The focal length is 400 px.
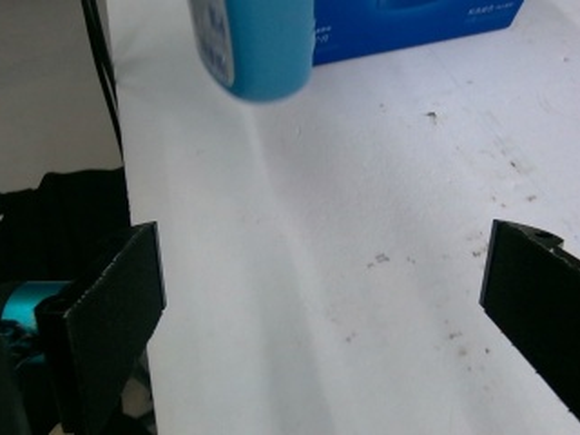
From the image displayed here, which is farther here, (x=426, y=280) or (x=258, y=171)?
(x=258, y=171)

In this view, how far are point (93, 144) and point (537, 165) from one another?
115.8 cm

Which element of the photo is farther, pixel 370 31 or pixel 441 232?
pixel 370 31

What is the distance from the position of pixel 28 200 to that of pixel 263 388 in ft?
1.003

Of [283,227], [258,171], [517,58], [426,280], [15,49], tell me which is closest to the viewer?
[426,280]

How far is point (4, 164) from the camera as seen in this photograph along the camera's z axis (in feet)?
3.649

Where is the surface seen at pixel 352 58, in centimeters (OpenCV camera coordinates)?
(5.9, -15.1, 37.5)

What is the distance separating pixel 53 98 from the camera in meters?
1.254

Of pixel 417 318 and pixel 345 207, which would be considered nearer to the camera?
pixel 417 318

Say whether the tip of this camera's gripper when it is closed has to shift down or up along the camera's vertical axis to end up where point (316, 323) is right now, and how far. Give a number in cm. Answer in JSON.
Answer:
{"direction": "down", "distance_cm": 6.1}

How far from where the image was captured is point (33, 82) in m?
1.295

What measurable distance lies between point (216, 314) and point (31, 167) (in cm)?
111.7

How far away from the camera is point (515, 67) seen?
0.367 metres

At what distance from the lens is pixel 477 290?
26.0 centimetres

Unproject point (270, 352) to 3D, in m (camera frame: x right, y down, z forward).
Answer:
(-0.012, 0.083, 0.241)

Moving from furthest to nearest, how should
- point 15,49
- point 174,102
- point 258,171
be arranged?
point 15,49 > point 174,102 > point 258,171

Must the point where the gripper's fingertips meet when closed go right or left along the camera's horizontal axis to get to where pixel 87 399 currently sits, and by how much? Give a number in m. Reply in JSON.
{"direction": "left", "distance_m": 0.040}

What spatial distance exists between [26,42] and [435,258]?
168.9 centimetres

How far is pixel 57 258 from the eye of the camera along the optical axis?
347 mm

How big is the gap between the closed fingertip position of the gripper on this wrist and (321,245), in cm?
16.6

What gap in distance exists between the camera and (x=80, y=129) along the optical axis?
118.2 cm

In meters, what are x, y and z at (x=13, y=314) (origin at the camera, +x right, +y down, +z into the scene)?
(-0.049, 0.017, 0.068)

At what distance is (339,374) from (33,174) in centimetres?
116.2

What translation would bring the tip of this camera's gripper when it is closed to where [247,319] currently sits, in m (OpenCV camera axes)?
(-0.033, 0.059, 0.138)

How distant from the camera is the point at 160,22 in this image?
40.9 cm

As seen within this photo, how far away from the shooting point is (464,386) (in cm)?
23.0

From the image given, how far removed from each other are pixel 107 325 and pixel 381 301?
0.209 meters
